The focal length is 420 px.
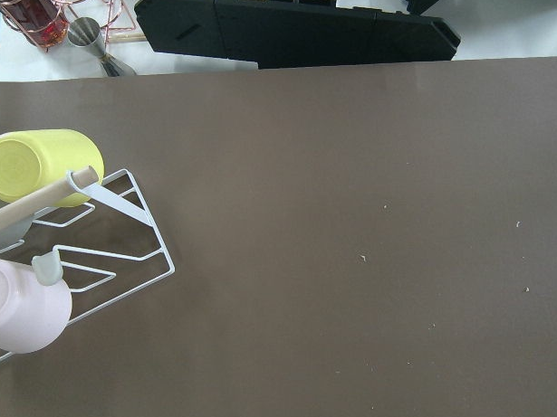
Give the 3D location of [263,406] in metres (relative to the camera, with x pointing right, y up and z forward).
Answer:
(-0.016, -0.206, 0.436)

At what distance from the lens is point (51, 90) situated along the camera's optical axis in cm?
51.1

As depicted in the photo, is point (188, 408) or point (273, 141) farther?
point (273, 141)

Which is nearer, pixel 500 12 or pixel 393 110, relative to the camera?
pixel 393 110

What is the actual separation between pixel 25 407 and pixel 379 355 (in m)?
0.38

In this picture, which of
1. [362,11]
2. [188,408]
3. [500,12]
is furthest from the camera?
[500,12]

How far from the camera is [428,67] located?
1.670 ft

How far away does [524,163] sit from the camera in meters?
0.48

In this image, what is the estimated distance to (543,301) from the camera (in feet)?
1.49

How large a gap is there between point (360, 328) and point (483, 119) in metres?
0.28

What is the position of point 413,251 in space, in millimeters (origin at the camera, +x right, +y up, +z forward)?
(149, -48, 466)

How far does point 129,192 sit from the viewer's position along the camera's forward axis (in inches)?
18.61

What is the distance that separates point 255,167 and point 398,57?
23.2 centimetres

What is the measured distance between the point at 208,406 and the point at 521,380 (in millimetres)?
326

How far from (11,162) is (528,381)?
526mm

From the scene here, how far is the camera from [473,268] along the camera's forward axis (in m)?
0.46

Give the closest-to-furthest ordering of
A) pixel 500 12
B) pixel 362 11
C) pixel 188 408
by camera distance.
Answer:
1. pixel 188 408
2. pixel 362 11
3. pixel 500 12

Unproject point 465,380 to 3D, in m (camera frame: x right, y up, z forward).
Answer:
(0.194, -0.179, 0.438)

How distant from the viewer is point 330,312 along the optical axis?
45.4cm

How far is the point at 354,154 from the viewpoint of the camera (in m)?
0.49

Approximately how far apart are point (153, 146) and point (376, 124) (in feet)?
0.86

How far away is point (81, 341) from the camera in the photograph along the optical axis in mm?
452

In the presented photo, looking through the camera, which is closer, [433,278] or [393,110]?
[433,278]
